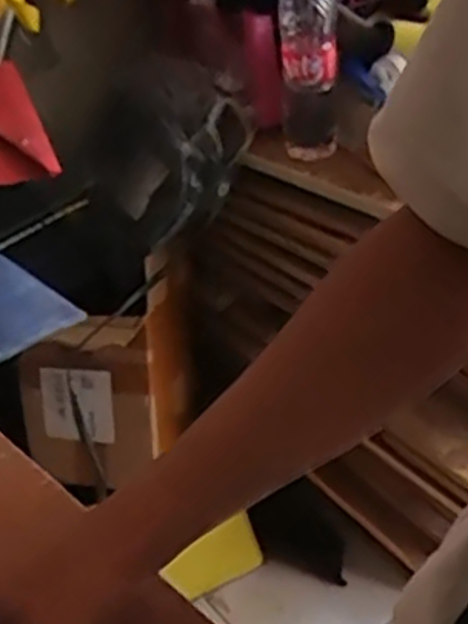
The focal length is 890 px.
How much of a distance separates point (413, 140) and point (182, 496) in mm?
199

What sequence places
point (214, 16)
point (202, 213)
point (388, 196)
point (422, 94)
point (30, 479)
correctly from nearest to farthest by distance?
1. point (422, 94)
2. point (30, 479)
3. point (388, 196)
4. point (202, 213)
5. point (214, 16)

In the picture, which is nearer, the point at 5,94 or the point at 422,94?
the point at 422,94

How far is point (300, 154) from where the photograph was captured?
1.10 metres

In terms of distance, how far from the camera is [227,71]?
1.09m

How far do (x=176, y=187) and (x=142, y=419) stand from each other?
1.036 feet

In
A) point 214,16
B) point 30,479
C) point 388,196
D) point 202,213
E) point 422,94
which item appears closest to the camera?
point 422,94

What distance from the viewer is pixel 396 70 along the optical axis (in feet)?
3.38

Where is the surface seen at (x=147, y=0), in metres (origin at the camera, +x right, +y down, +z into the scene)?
(-0.119, -0.420, 1.235)

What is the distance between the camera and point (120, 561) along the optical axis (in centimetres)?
39.8

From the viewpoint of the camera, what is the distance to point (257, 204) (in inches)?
42.59

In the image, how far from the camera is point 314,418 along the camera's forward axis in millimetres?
439

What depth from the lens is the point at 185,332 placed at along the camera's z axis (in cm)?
125.4

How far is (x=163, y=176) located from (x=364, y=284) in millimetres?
726

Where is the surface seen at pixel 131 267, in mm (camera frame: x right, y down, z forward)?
(-131, -56, 1135)

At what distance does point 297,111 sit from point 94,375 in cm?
42.7

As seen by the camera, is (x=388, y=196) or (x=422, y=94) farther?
(x=388, y=196)

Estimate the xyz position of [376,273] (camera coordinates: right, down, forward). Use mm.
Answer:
(71, -19, 449)

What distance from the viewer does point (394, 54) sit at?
1020mm

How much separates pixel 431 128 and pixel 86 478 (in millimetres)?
937

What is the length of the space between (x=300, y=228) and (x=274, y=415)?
64.0cm

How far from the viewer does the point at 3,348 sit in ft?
2.20

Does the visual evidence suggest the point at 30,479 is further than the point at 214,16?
No
